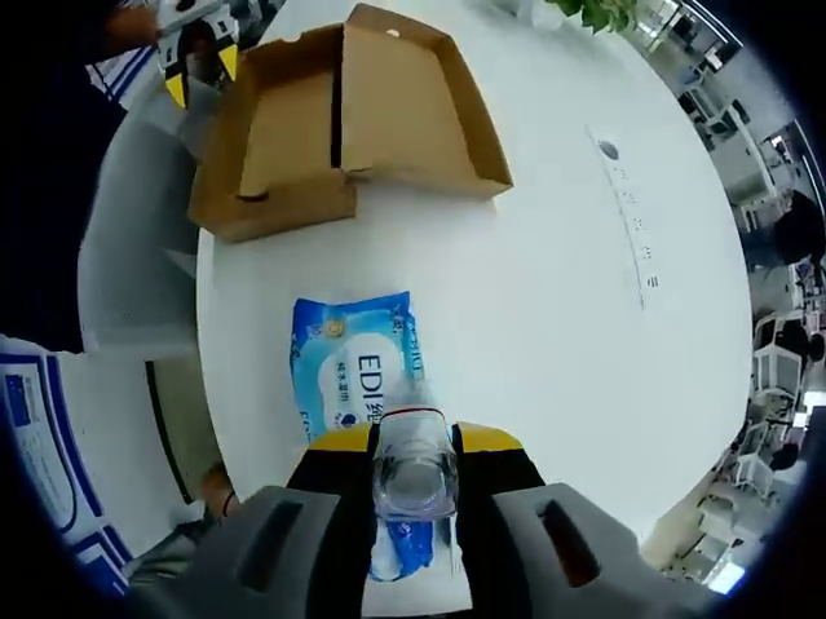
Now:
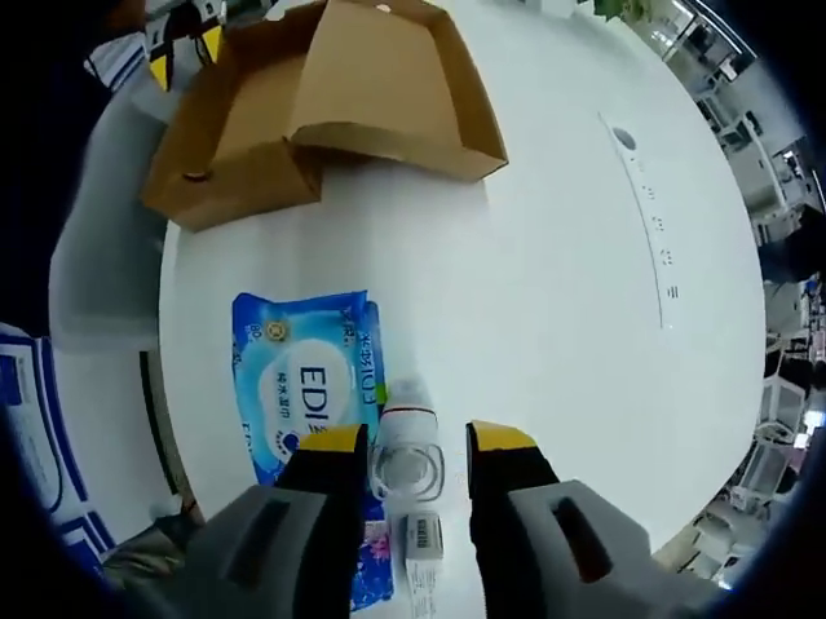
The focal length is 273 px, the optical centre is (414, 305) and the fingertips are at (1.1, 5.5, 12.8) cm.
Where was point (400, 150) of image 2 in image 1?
[431, 181]
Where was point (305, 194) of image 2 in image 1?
[344, 211]
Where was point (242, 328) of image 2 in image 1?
[303, 329]
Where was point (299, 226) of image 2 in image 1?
[340, 239]
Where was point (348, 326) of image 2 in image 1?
[397, 320]
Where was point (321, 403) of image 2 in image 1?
[377, 384]
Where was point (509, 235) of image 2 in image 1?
[515, 244]
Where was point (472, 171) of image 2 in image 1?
[484, 193]
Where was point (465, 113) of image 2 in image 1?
[474, 139]
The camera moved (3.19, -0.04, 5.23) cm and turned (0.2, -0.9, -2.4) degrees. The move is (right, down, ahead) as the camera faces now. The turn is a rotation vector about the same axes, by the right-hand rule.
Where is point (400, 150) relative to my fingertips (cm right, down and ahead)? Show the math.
Same point in image 1: (431, 181)
Lens distortion: too large to triangulate
Depth by eye ≈ 15.5 cm
Right of the camera ≈ -0.9 cm
Down from the camera ≈ -10.0 cm
From the fingertips = (right, down, depth) − fingertips = (-0.9, -10.0, 15.5) − (1.1, 5.5, 12.8) = (-2.0, -15.5, 2.7) cm
Would closing now pinch that exact spot? no
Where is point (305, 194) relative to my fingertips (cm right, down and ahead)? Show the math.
Same point in image 1: (344, 211)
Lens distortion: too large to triangulate
Depth by eye ≈ 20.1 cm
Right of the camera ≈ -9.1 cm
Down from the camera ≈ -9.3 cm
From the fingertips = (right, down, depth) − fingertips = (-9.1, -9.3, 20.1) − (1.1, 5.5, 12.8) = (-10.2, -14.8, 7.3) cm
Would closing now pinch that exact spot? no
